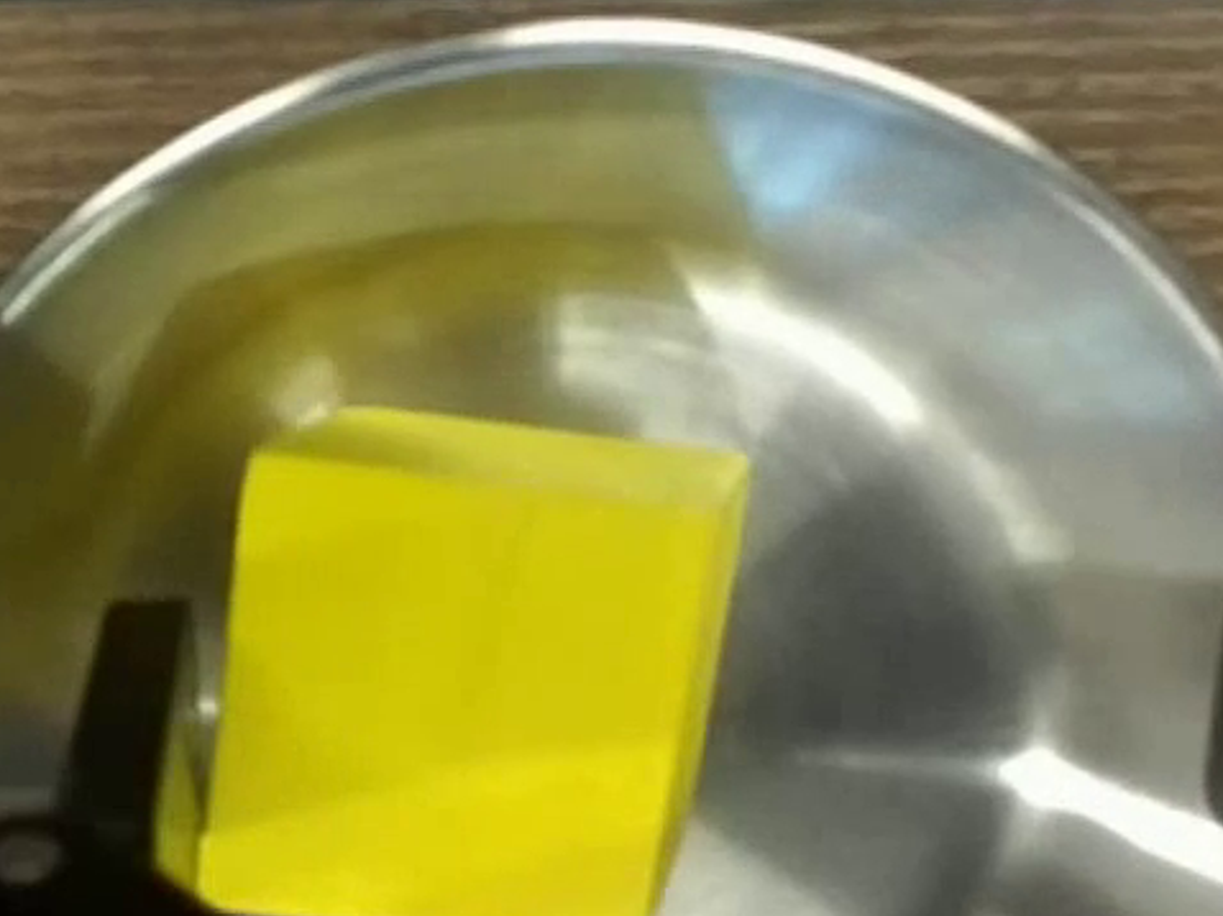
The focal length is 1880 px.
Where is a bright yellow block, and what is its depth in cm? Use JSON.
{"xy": [487, 564], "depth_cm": 15.4}
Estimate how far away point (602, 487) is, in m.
0.16
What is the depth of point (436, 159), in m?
0.17
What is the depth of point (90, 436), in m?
0.17
